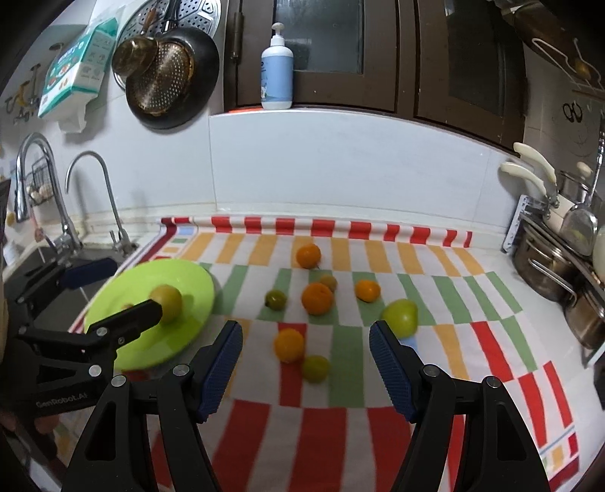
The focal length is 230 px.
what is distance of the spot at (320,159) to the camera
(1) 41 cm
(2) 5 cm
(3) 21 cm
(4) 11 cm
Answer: 1
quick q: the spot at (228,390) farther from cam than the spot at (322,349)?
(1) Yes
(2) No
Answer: 2
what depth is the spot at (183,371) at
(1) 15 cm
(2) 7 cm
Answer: 2
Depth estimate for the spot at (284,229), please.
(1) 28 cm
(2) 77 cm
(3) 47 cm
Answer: 3
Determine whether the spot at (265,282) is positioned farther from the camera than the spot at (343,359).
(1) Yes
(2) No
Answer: 1
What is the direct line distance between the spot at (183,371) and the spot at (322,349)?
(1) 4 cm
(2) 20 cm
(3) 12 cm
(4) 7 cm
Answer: 2
